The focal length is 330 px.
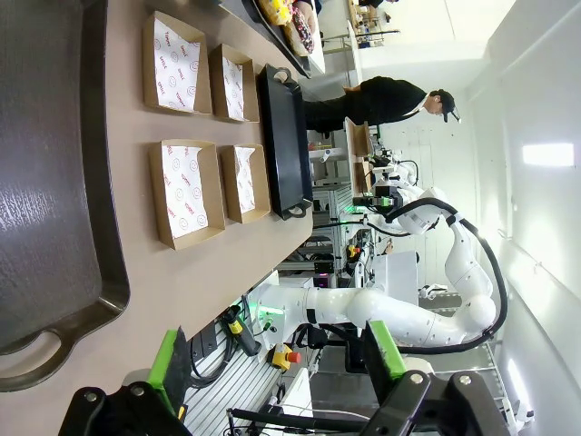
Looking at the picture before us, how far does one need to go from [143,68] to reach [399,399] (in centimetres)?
46.6

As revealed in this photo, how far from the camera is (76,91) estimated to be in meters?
0.285

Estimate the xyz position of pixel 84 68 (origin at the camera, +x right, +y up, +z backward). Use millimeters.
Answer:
(-219, 171, -286)

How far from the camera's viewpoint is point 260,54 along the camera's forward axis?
78.3 cm

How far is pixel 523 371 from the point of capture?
8.792 feet

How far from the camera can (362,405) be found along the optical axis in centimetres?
412.8

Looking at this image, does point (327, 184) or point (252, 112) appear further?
point (327, 184)

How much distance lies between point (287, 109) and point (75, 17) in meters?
0.705

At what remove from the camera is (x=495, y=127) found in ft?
12.005

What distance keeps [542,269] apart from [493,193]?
1.680 metres

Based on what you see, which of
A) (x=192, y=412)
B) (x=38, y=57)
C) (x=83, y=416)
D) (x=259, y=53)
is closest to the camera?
(x=83, y=416)

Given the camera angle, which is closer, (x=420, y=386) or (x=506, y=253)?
(x=420, y=386)

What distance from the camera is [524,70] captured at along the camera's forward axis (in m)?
2.560

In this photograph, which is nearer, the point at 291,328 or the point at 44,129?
the point at 44,129

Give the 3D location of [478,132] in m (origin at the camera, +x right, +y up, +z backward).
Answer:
(2.952, 1.405, -4.279)

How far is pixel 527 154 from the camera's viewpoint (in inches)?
111.68

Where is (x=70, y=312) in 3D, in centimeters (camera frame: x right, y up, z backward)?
(-21.7, -8.9, -27.6)

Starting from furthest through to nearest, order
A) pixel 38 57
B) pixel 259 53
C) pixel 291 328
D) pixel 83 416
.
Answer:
pixel 291 328
pixel 259 53
pixel 38 57
pixel 83 416

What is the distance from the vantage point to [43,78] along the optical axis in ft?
0.795

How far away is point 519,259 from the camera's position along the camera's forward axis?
312.7cm

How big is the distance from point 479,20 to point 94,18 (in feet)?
16.476

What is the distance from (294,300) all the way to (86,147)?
31.63 inches

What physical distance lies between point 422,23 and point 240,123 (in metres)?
4.549
